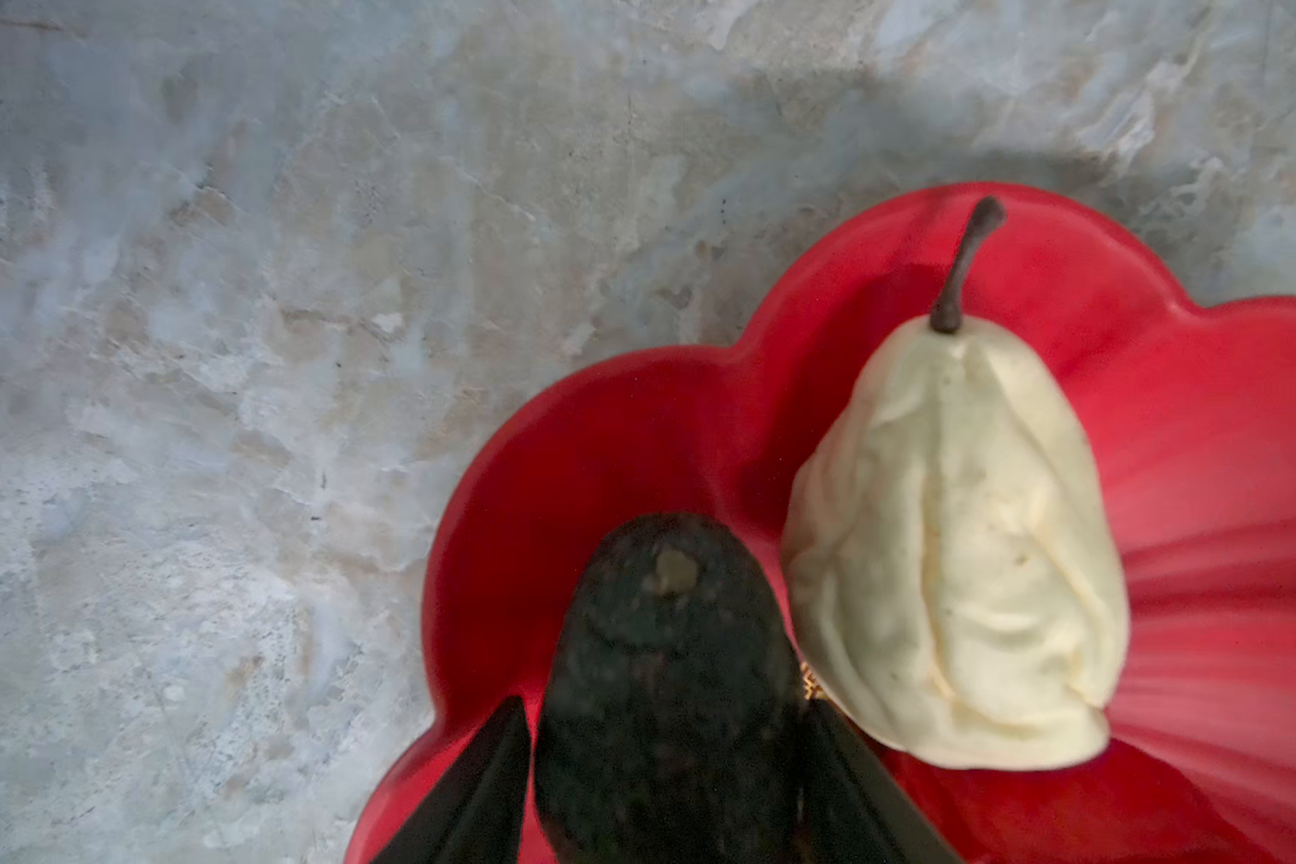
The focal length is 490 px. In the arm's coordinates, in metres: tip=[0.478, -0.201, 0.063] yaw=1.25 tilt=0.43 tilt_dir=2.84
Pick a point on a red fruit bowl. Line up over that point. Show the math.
Red fruit bowl: at (1224, 401)
Going straight down, the gripper lands at: (655, 722)
Offset right in the image ≈ 0.120 m
Offset up in the image ≈ 0.057 m
Image right, in the arm's axes = (cos(yaw), sin(yaw)) = (cos(1.25), sin(1.25)) = (0.315, 0.949)
Image up, in the arm's axes = (-sin(yaw), cos(yaw)) = (-0.949, 0.315)
Move = offset right × image right + offset up × image up = 0.120 × (0.315, 0.949) + 0.057 × (-0.949, 0.315) = (-0.016, 0.132) m
New position = tip + move = (0.478, -0.201) + (-0.016, 0.132) = (0.462, -0.069) m
Distance to move = √((-0.016)² + 0.132²) = 0.133 m
Lined up already (within 0.02 m)? 0.133 ≥ 0.02, so no
